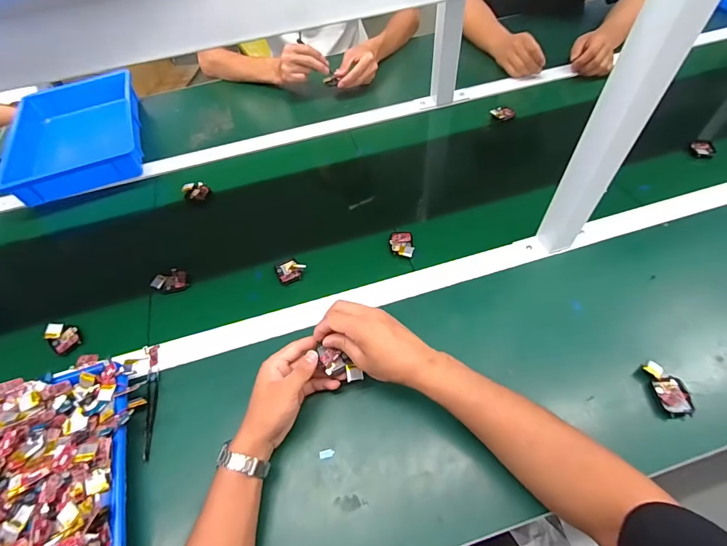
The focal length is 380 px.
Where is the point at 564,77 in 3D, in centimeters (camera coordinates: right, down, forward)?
(44.8, -43.5, 84.3)

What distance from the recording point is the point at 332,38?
1.04 meters

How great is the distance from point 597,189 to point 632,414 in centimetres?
27.6

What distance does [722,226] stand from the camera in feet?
1.87

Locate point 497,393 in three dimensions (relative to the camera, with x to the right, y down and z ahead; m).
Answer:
(0.138, 0.124, 0.389)

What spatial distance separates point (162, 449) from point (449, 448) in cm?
35.3

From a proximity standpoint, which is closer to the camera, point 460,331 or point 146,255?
point 460,331

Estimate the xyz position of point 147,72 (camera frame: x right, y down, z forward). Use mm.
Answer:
(-1112, -1031, 1944)

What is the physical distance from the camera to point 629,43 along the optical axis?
1.195 feet

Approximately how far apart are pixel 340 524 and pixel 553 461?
0.23 m

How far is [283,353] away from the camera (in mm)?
452

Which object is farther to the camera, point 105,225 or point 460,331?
point 105,225

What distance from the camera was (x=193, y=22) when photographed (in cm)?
25.9

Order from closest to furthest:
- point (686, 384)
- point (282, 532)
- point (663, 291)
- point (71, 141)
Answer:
point (282, 532) → point (686, 384) → point (663, 291) → point (71, 141)

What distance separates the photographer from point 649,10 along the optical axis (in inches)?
13.30

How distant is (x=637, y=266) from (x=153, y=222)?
117.1 centimetres

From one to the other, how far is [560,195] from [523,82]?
1.583 ft

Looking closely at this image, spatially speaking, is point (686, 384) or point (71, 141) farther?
point (71, 141)

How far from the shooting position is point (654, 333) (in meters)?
0.49

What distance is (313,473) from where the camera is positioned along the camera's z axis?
1.427 feet

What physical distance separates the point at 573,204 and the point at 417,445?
0.37m

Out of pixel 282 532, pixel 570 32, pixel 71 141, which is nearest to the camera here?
pixel 282 532

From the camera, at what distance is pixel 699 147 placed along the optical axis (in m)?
0.67
